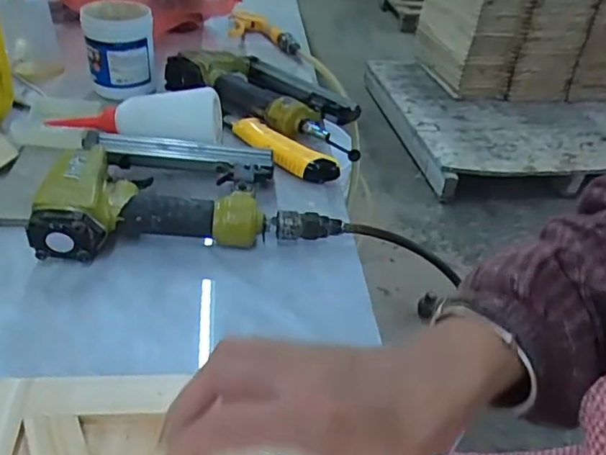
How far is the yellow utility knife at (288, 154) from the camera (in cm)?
58.7
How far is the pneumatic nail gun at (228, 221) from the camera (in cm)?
49.4
